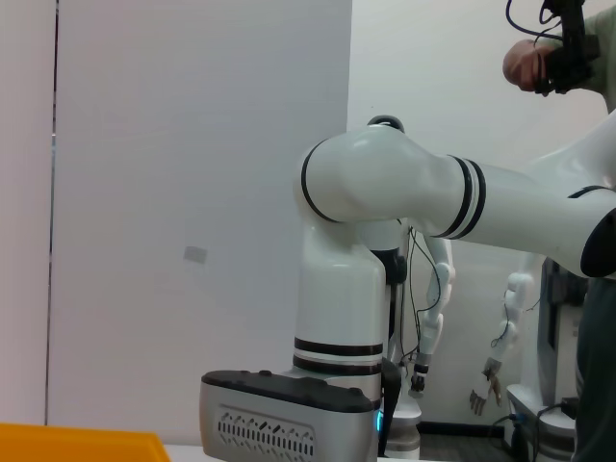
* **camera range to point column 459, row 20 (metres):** 2.800
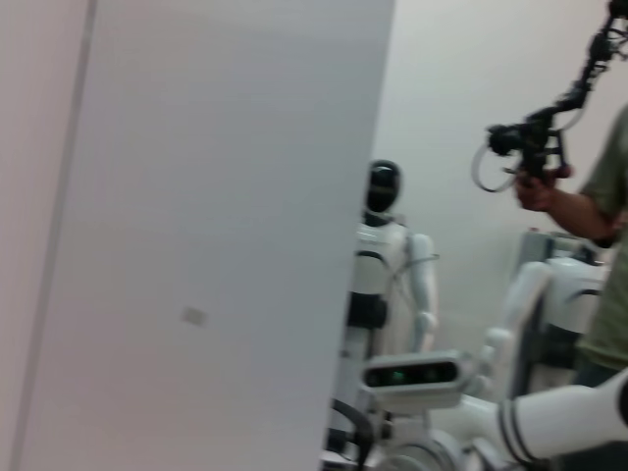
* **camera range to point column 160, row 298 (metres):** 0.809
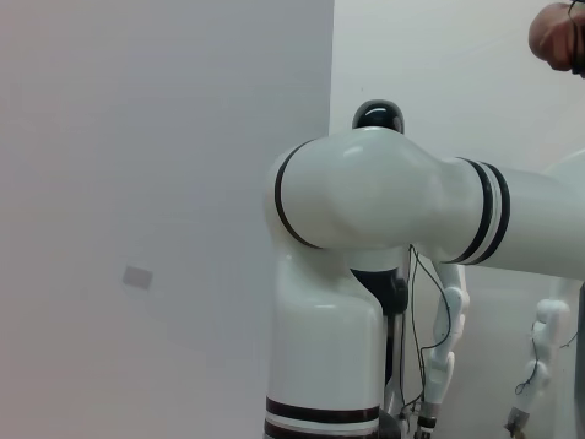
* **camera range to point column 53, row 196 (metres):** 0.816
